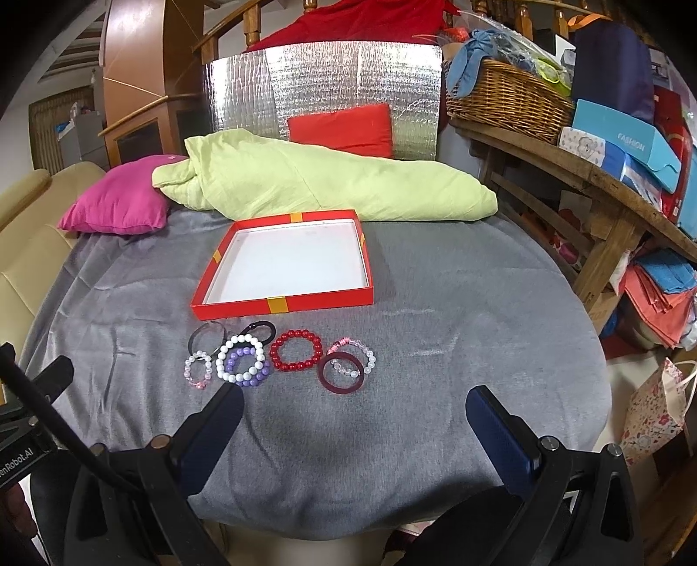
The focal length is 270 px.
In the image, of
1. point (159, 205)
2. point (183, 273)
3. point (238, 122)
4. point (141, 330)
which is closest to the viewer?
point (141, 330)

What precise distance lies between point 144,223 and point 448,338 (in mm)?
754

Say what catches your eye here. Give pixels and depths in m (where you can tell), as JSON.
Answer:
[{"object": "pink cushion", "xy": [120, 205]}, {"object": "dark red bangle", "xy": [342, 378]}, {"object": "white bead bracelet", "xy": [241, 348]}, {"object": "red bead bracelet", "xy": [296, 356]}, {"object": "empty red tray", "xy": [285, 305], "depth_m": 0.353}, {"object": "wicker basket", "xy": [505, 96]}]

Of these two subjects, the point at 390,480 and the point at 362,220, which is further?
the point at 362,220

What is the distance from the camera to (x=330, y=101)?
2.814 ft

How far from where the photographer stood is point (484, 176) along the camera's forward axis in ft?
3.342

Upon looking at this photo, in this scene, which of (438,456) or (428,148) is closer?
(438,456)

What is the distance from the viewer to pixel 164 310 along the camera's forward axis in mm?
374

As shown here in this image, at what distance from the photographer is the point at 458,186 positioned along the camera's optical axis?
527mm

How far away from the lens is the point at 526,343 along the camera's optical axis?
12.69 inches

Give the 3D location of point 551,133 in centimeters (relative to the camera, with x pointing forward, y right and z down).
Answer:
(49.7, 58.7, -51.3)

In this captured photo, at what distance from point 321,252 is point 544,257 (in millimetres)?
492

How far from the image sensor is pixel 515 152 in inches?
21.10

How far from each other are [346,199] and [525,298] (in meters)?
0.413

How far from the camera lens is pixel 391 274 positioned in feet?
1.402

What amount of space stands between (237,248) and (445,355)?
42.8cm

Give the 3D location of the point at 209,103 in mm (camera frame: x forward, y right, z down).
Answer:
(804, -640, -909)

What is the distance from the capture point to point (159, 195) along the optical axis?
54.6 cm
